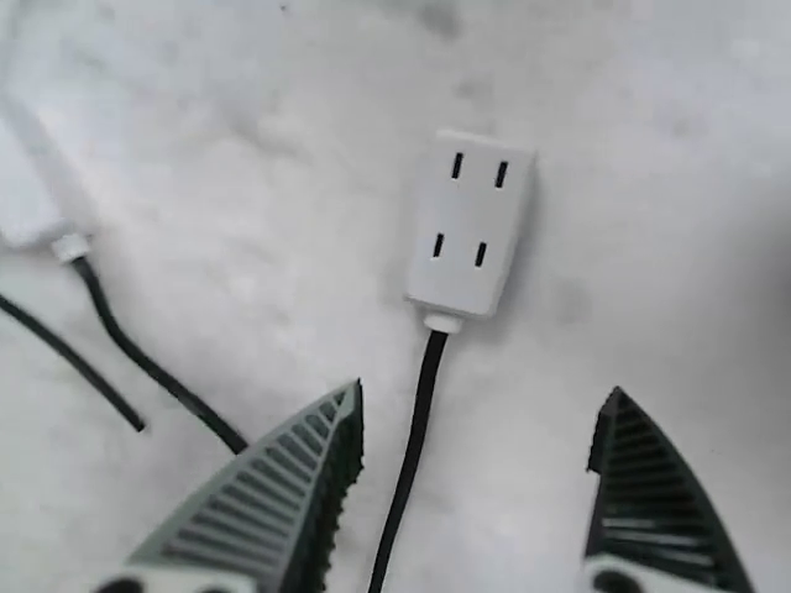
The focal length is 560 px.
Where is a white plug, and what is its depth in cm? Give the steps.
Position in the image: (476, 179)
Edge pixels: (442, 330), (484, 138)
Apparent size = √((484 - 442)² + (330 - 138)²) = 197 px
Physical size ≈ 5.4 cm
Distance = focal length × physical size / apparent size = 560 × 5.4 / 197 = 15.4 cm
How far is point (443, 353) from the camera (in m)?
0.171
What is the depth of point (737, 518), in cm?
17.3
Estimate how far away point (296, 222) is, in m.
0.166
